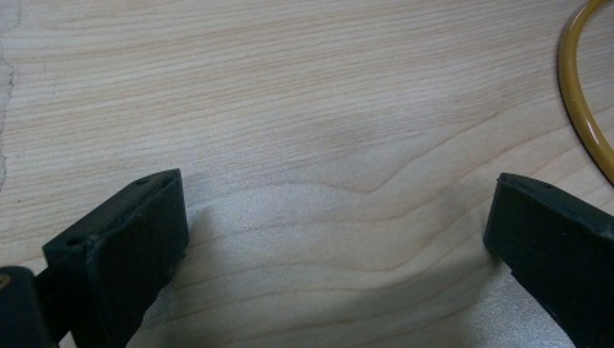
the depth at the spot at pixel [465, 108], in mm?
131 mm
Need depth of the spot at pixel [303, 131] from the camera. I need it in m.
0.126 m
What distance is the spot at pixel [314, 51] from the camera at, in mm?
144 mm
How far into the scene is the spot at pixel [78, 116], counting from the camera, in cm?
12.8 cm
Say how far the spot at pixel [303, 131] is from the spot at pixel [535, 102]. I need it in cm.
10.0 cm
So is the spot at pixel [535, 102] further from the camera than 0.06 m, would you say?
yes
